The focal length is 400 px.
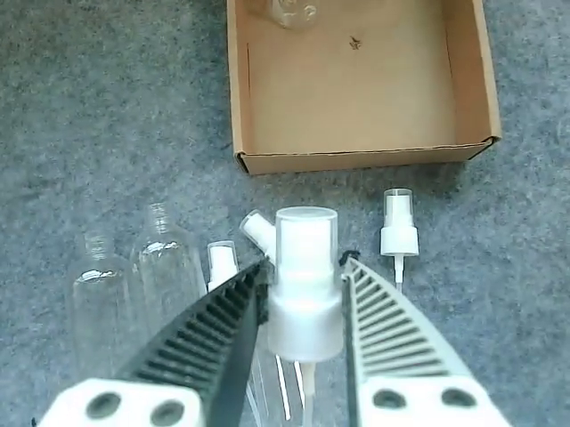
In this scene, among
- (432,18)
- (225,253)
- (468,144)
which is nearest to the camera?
(468,144)

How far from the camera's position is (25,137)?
0.956ft

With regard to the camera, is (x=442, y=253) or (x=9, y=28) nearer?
(x=442, y=253)

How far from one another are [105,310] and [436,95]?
26.5 centimetres

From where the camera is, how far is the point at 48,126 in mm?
292

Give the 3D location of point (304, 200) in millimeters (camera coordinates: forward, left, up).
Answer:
(270, -13, 8)

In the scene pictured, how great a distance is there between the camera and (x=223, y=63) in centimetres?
29.2

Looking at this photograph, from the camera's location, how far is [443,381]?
0.078 metres

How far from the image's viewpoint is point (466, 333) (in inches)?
9.80

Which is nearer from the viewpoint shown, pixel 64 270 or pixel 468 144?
pixel 468 144

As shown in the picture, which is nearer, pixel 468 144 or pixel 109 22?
pixel 468 144

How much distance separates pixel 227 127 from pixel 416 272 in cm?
16.0

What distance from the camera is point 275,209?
0.886 feet

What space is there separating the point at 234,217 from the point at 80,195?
0.110 meters

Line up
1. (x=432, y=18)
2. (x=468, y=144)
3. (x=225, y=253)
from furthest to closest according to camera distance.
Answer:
(x=432, y=18), (x=225, y=253), (x=468, y=144)

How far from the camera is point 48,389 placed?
0.259m

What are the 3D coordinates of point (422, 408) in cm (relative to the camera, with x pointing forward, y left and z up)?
(7.2, -2.5, -3.5)

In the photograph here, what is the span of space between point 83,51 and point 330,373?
0.288 metres

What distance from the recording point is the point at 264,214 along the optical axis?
10.62 inches

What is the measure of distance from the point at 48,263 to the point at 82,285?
0.095ft

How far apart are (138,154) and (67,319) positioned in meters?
0.120

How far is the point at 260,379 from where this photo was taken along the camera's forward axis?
25.2 centimetres

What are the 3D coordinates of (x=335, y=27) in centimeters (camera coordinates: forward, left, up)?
(28.9, -3.6, 13.3)
